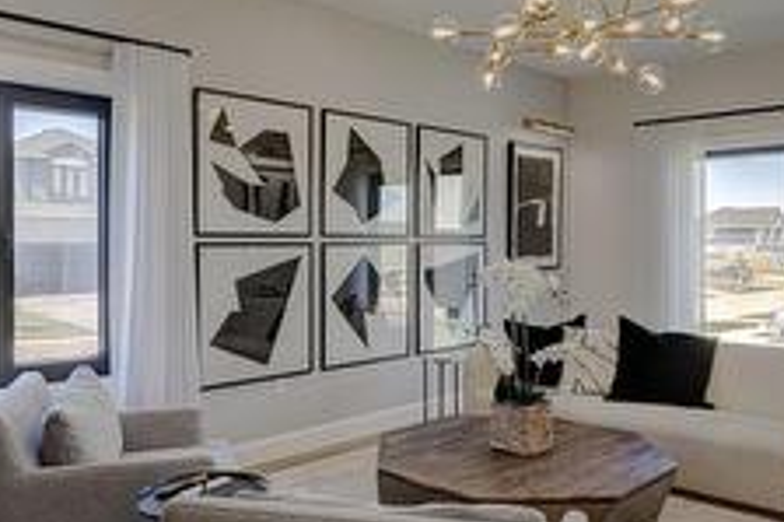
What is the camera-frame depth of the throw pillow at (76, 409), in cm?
258.6
